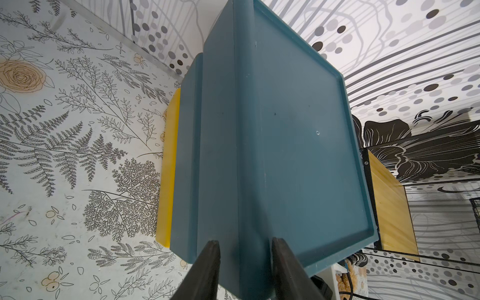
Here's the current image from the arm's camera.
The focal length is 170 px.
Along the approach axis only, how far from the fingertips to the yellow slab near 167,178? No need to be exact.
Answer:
About 0.13m.
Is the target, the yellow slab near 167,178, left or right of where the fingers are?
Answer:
Left.
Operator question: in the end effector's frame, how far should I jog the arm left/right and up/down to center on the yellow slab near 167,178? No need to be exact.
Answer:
Left: 0.10m, then down: 0.05m.
